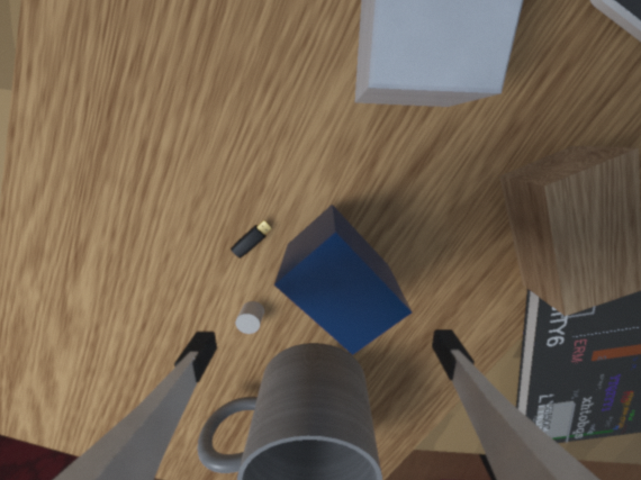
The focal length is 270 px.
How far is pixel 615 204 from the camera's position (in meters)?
0.142

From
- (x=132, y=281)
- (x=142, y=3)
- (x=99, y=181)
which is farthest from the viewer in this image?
(x=132, y=281)

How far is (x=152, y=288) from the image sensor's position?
207 millimetres

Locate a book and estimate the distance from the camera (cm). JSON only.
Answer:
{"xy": [605, 360], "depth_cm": 21.1}

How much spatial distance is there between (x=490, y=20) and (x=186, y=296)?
0.766 ft

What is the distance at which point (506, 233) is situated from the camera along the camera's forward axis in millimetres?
189

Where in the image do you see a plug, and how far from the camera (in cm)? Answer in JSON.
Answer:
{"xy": [251, 238], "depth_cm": 18.4}

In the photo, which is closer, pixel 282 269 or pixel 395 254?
pixel 282 269

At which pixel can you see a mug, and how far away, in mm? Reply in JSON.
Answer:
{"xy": [296, 410], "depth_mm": 169}

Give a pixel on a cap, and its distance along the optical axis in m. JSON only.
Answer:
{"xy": [250, 317], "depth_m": 0.196}

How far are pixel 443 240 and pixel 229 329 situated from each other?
0.177 metres

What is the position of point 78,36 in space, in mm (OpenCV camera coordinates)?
(-131, -110, 153)

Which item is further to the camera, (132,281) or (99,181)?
(132,281)

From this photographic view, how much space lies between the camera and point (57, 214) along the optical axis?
0.188m

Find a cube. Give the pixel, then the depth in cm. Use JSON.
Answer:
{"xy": [435, 37], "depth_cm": 10.5}

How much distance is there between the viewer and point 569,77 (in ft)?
0.511

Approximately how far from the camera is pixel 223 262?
199 millimetres

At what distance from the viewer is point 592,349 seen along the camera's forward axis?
207mm

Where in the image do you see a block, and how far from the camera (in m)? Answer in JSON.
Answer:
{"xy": [341, 282], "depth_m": 0.138}

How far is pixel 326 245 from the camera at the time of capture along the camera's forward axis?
5.17 inches

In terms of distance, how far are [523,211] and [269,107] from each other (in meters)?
0.167

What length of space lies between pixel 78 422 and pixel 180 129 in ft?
0.948

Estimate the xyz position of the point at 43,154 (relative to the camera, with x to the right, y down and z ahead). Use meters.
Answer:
(-0.172, -0.053, 0.175)
